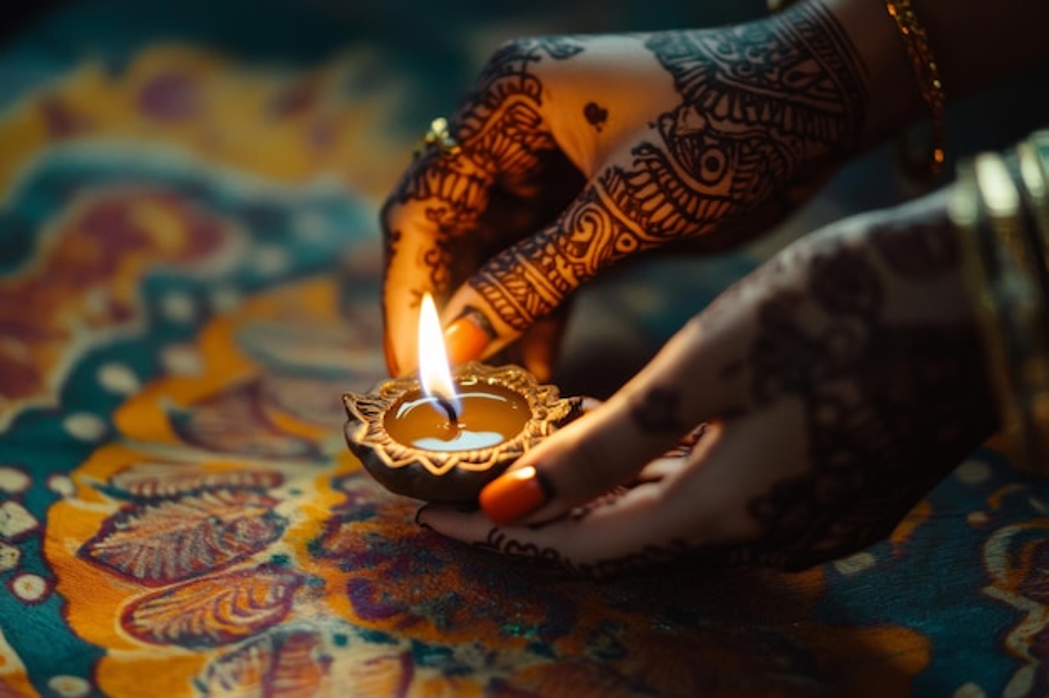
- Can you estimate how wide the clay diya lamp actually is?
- 5.8 cm.
